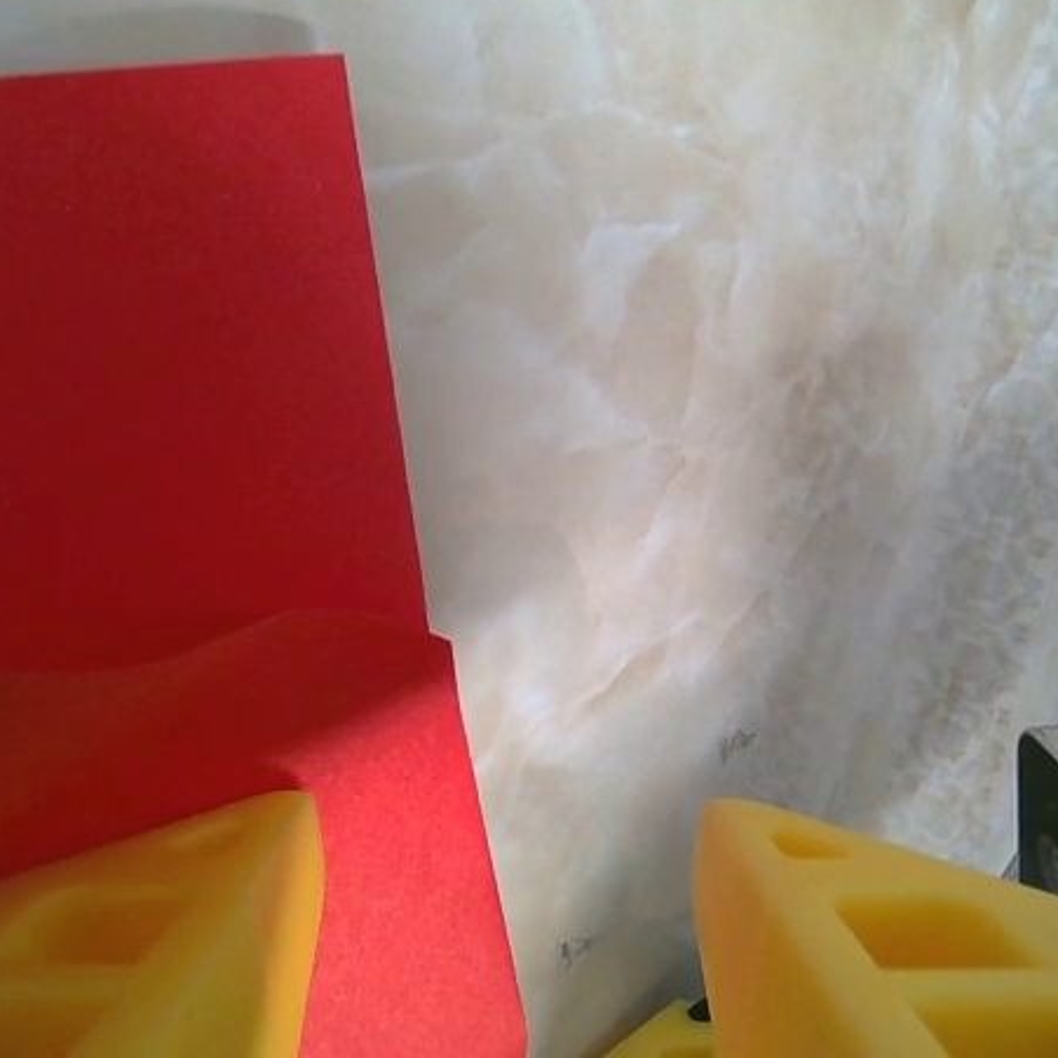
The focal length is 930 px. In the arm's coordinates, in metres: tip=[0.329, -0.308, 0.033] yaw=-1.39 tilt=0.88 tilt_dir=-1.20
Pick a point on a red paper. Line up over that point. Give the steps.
Red paper: at (73, 381)
Spot straight below the gripper: (405, 783)
Gap right in the picture ≈ -0.030 m
Gap up in the picture ≈ 0.049 m
Picture right, in the arm's axes = (cos(yaw), sin(yaw)) = (cos(-1.39), sin(-1.39)) = (0.180, -0.984)
Picture up, in the arm's axes = (-sin(yaw), cos(yaw)) = (0.984, 0.180)
Move = gap right * picture right + gap up * picture up = -0.030 * (0.180, -0.984) + 0.049 * (0.984, 0.180) = (0.043, 0.038) m
Target = tip + move = (0.329, -0.308) + (0.043, 0.038) = (0.372, -0.270) m
Distance to move = sqrt(0.043^2 + 0.038^2) = 0.057 m
Already lined up (within 0.02 m)? 0.057 >= 0.02, so no
